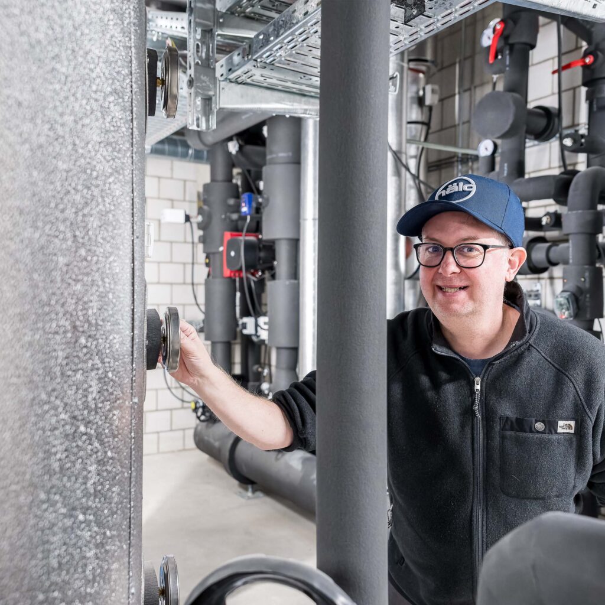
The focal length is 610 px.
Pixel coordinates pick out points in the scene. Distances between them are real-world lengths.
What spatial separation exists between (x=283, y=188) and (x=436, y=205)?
2.54m

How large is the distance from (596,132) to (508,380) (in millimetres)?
2073

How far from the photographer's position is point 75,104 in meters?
0.49

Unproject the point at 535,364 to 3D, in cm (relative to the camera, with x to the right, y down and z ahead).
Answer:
(52, 14, 135)

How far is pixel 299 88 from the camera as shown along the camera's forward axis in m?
1.79

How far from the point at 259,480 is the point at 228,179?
224cm

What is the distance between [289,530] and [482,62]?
3.25 meters

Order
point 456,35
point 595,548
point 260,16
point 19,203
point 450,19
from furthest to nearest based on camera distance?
point 456,35 → point 260,16 → point 450,19 → point 19,203 → point 595,548

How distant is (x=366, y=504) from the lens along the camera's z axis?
0.57 m

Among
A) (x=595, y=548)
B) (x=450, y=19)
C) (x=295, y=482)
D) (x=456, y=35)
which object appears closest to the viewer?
(x=595, y=548)

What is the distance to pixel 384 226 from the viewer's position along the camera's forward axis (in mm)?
586

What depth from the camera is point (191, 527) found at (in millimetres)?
3453

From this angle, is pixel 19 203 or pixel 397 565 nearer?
pixel 19 203

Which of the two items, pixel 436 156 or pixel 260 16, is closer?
pixel 260 16

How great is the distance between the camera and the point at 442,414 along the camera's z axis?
1.36 metres

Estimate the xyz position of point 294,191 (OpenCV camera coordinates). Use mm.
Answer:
(-50, -693, 3811)

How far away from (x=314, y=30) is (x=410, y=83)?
2.74 metres

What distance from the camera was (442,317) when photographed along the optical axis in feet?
4.43

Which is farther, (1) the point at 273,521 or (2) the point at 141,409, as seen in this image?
(1) the point at 273,521

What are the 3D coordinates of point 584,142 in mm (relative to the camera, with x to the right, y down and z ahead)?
(1341, -762, 2902)

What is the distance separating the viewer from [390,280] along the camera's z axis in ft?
10.6

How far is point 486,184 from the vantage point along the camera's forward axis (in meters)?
1.33

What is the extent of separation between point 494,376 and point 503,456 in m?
0.17
